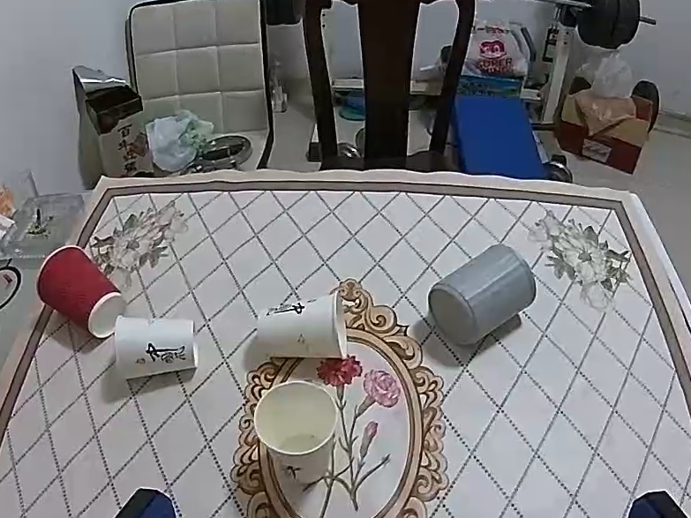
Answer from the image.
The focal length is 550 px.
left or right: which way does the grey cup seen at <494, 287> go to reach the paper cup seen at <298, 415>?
left
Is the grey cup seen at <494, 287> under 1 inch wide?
No
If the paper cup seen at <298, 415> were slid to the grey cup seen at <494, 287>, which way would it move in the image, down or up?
up
